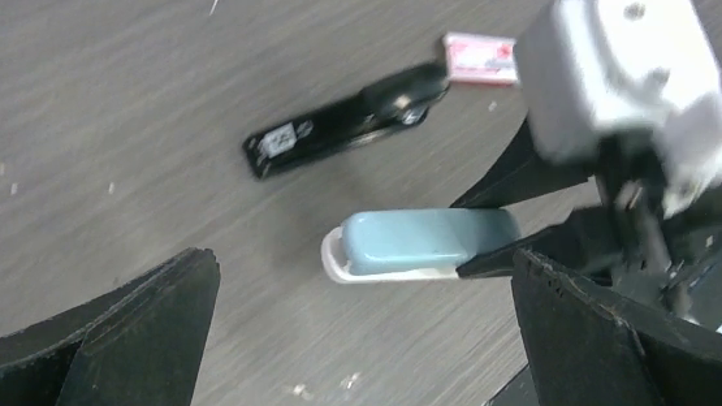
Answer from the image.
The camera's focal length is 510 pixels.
How far from the camera would you say the red-edged packet at pixel (480,59) is? Say it as you would aloud.

four hundred thirty-four millimetres

Give the horizontal offset in the image from the fingertips to the red-edged packet at pixel (480,59). Say it as you would aloud.

ninety-seven millimetres right

